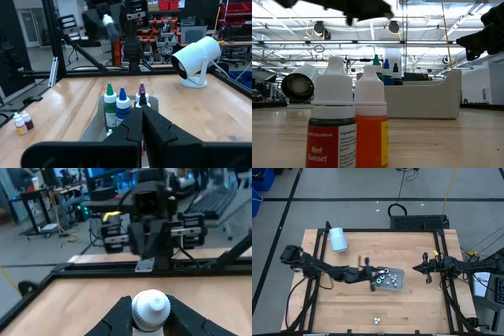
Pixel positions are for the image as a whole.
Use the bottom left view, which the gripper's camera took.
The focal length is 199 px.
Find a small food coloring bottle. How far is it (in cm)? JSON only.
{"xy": [150, 310], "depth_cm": 7.5}
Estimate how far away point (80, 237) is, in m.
3.649
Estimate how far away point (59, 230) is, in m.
3.954
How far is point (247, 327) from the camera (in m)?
0.369
